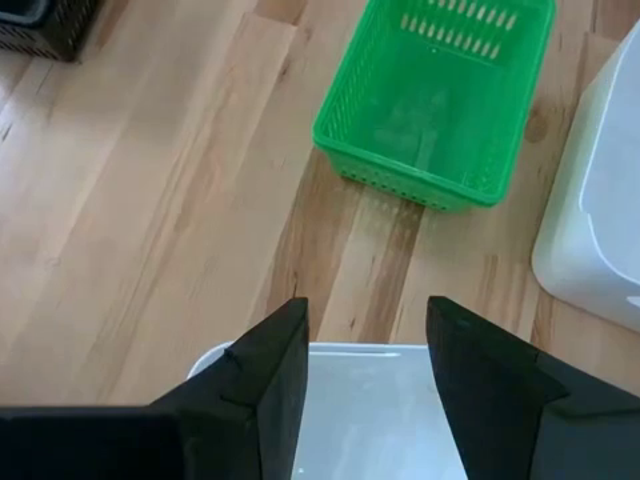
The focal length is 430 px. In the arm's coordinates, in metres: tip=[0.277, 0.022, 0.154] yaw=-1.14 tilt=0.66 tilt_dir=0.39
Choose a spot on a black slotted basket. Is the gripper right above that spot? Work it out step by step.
Black slotted basket: pixel (35, 27)
Where the gripper would land: (342, 356)
Gap right in the picture ≈ -0.198 m
Gap up in the picture ≈ 0.199 m
Picture right, in the arm's axes = (cos(yaw), sin(yaw)) = (cos(-1.14), sin(-1.14)) = (0.418, -0.909)
Picture up, in the arm's axes = (-sin(yaw), cos(yaw)) = (0.909, 0.418)
Move = gap right × picture right + gap up × picture up = -0.198 × (0.418, -0.909) + 0.199 × (0.909, 0.418) = (0.098, 0.263) m
New position = tip + move = (0.277, 0.022) + (0.098, 0.263) = (0.375, 0.285) m
Length of the move = √(0.098² + 0.263²) = 0.281 m
Lined up (within 0.02 m)? 0.281 ≥ 0.02, so no
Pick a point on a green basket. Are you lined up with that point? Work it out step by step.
Green basket: pixel (418, 128)
Where the gripper would land: (342, 356)
Gap right in the picture ≈ 0.056 m
Gap up in the picture ≈ 0.161 m
Picture right, in the arm's axes = (cos(yaw), sin(yaw)) = (cos(-1.14), sin(-1.14)) = (0.418, -0.909)
Picture up, in the arm's axes = (-sin(yaw), cos(yaw)) = (0.909, 0.418)
Move = gap right × picture right + gap up × picture up = 0.056 × (0.418, -0.909) + 0.161 × (0.909, 0.418) = (0.170, 0.016) m
New position = tip + move = (0.277, 0.022) + (0.170, 0.016) = (0.447, 0.038) m
Length of the move = √(0.170² + 0.016²) = 0.171 m
Lined up (within 0.02 m)? 0.171 ≥ 0.02, so no
